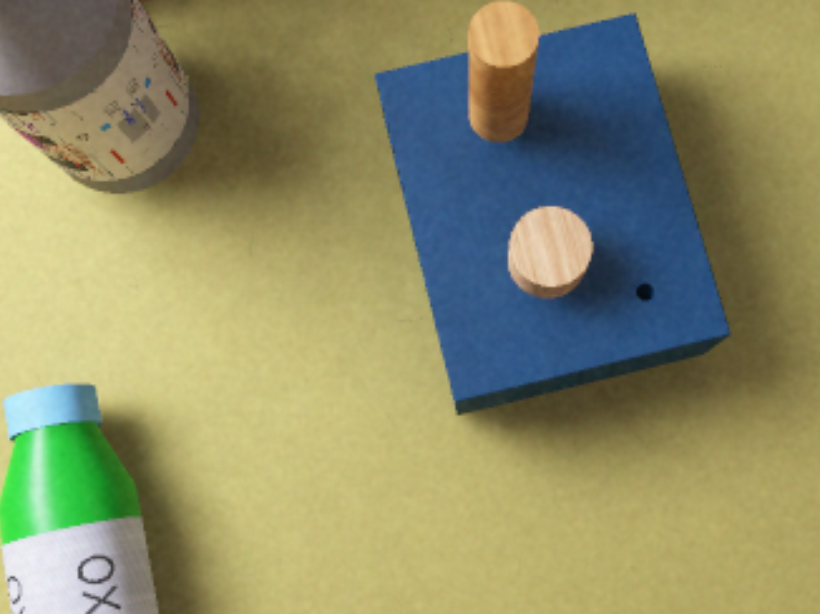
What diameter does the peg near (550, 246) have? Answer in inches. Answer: 1.0
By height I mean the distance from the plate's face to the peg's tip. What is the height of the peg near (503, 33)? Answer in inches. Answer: 2.3
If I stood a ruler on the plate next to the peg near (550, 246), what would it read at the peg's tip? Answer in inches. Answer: 0.7
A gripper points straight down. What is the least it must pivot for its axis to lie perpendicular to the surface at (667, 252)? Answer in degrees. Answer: 0
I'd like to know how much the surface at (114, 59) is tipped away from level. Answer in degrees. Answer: 90
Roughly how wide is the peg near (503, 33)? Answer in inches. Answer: 0.8
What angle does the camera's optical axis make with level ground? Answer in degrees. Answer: 78
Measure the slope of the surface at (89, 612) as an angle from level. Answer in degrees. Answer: 23
